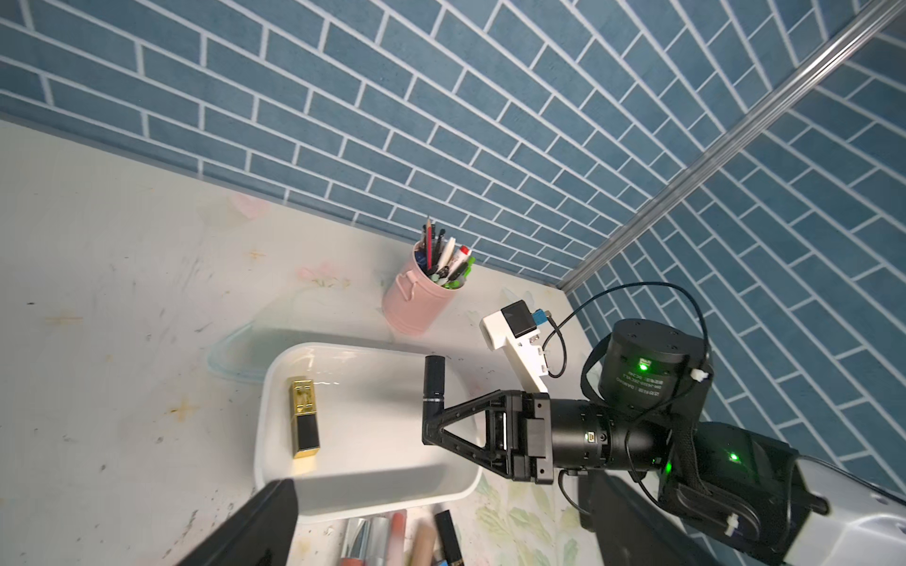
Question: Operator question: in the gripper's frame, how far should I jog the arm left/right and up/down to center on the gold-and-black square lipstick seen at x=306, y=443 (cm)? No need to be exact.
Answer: 14 cm left / 18 cm down

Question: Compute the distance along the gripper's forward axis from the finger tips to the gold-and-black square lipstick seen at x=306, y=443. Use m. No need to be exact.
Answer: About 0.17 m

